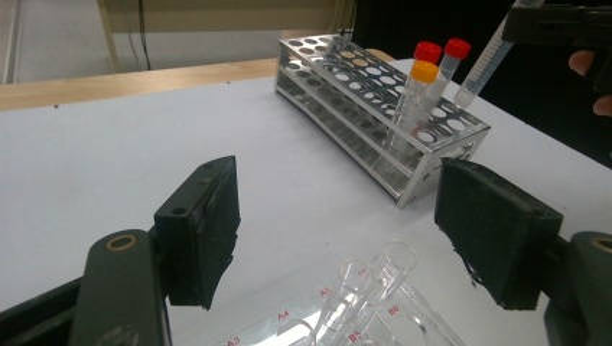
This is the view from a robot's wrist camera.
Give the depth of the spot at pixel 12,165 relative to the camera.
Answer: 27.0cm.
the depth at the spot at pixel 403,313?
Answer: 15.3cm.
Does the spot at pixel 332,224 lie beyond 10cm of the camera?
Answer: Yes.
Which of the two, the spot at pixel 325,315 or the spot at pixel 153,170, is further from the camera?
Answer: The spot at pixel 153,170.
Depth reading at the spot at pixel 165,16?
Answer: 136.2cm.
